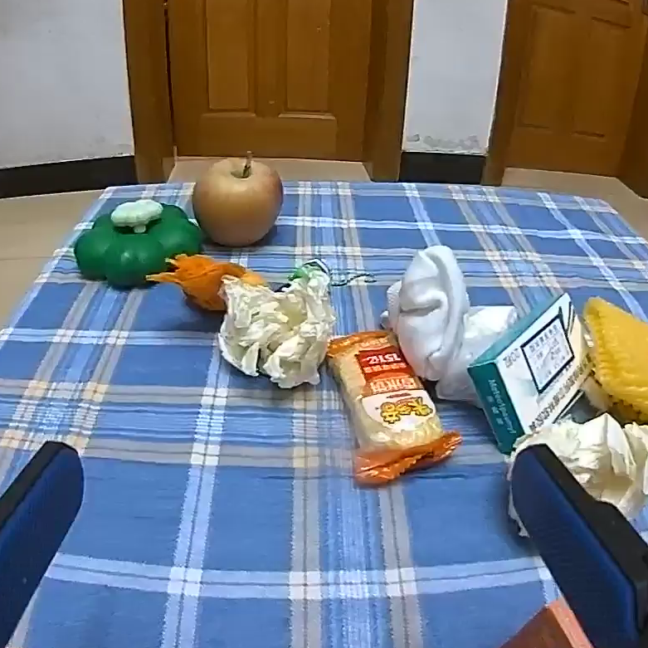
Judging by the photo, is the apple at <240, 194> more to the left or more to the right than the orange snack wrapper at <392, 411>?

left

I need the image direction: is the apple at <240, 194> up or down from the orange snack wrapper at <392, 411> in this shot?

up

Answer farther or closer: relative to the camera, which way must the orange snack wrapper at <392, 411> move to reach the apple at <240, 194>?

farther

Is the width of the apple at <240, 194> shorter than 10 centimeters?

yes

